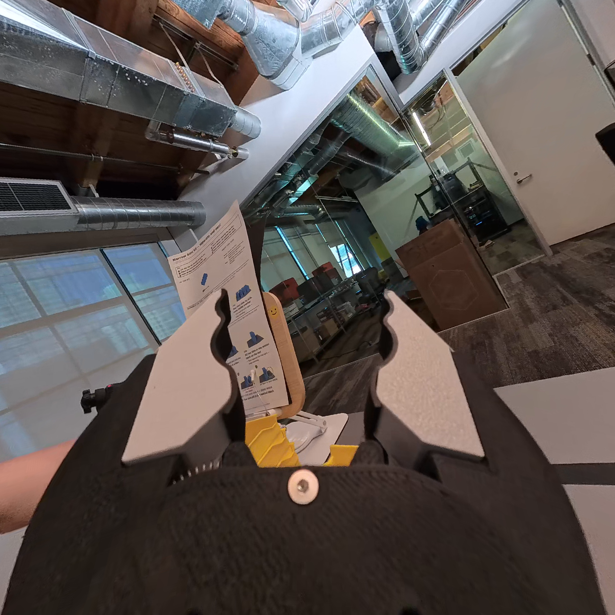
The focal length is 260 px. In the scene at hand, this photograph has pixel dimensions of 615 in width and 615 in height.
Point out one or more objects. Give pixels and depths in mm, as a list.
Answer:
- wooden board (286, 359): 455 mm
- instruction sheet (239, 272): 539 mm
- forearm (30, 479): 281 mm

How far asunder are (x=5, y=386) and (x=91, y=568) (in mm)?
3361

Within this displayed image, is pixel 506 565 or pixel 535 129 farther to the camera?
pixel 535 129

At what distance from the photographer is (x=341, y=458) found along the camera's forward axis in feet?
1.06

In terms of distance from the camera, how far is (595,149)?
8.571 feet

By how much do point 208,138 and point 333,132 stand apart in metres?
2.23

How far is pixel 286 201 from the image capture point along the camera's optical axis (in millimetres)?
4746

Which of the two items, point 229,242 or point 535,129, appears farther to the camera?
point 535,129

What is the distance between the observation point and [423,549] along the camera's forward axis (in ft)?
0.14

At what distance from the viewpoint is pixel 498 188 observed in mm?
3200

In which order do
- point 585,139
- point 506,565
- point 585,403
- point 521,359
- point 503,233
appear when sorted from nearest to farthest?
point 506,565 < point 585,403 < point 521,359 < point 585,139 < point 503,233

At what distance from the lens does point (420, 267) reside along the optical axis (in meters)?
2.51

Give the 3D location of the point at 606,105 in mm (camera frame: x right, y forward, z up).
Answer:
(2883, 2485, 1945)

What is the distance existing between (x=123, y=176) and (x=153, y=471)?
4.13 m

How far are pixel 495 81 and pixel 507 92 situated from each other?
0.18 meters

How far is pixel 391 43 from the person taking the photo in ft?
7.53

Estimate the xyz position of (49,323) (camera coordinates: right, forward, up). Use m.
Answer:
(-2.544, 2.544, -0.163)

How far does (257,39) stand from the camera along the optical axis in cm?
191.6
